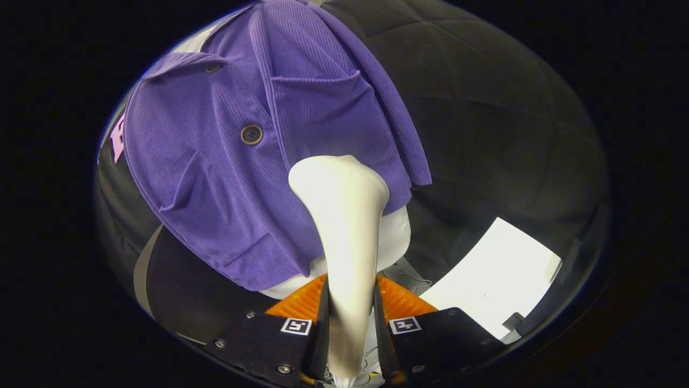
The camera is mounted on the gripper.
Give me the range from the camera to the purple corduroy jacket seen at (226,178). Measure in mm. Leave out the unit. 144
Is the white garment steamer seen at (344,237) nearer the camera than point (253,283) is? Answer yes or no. Yes
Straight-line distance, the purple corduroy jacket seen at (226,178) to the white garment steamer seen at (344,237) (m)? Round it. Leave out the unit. 0.13
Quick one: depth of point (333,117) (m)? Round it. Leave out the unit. 0.14
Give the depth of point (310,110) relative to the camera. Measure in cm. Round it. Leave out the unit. 13
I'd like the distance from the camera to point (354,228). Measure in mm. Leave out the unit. 115
